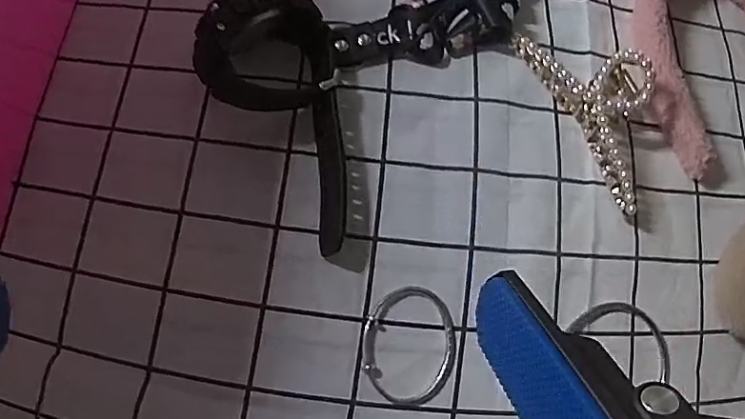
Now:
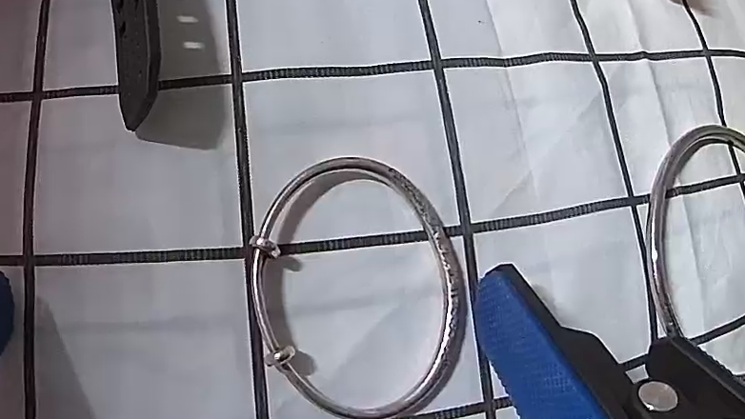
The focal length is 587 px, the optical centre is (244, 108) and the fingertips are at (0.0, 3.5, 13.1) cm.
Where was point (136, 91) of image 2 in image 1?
[332, 240]
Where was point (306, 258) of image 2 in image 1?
[388, 327]
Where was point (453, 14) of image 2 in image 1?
[487, 221]
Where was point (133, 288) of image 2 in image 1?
[311, 325]
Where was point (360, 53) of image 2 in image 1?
[435, 236]
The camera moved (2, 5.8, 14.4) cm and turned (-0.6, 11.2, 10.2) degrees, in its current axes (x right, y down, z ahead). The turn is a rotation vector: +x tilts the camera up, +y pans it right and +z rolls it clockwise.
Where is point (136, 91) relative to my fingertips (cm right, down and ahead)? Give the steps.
In image 1: (332, 240)
Lens distortion: small
Without the rotation = (332, 240) rotated by (0.6, -11.2, -10.2) degrees = (238, 225)
Shift in y = 225 - 91 = 134 px
Pixels from centre = 225 - 108 = 117 px
Depth = (focal length * move down - pixels from centre * move ahead) / shift = (587 * 5.8 - 117 * 14.4) / 134 = (3404.6 - 1684.8) / 134 = 1719.8 / 134 = 12.8 cm
Right of the camera = (x - centre x) * depth / focal length = (136 - 244) * 12.8 / 587 = -2.4 cm
Down from the camera = (y - centre y) * depth / focal length = (91 - 108) * 12.8 / 587 = -0.4 cm
From the fingertips = (right, down, depth) - fingertips = (-2.4, -0.4, 12.8) - (0.0, 3.5, 13.1) = (-2.4, -3.9, -0.3) cm
Between the fingers? no
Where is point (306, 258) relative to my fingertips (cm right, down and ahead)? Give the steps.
In image 1: (388, 327)
Lens distortion: too large to triangulate
Depth by eye ~ 11.7 cm
Right of the camera = (x - centre x) * depth / focal length = (306 - 244) * 11.7 / 587 = 1.2 cm
Down from the camera = (y - centre y) * depth / focal length = (258 - 108) * 11.7 / 587 = 3.0 cm
From the fingertips = (right, down, depth) - fingertips = (1.2, 3.0, 11.7) - (0.0, 3.5, 13.1) = (1.2, -0.5, -1.4) cm
Between the fingers? yes
